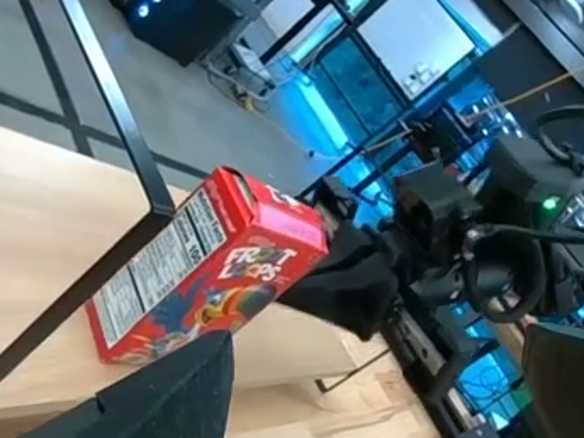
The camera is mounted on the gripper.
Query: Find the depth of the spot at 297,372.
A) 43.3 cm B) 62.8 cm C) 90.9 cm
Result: A
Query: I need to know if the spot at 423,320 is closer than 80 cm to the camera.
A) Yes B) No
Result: A
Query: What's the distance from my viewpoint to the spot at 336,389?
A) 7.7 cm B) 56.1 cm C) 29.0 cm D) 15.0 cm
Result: B
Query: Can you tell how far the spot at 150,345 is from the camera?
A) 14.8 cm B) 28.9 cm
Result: B
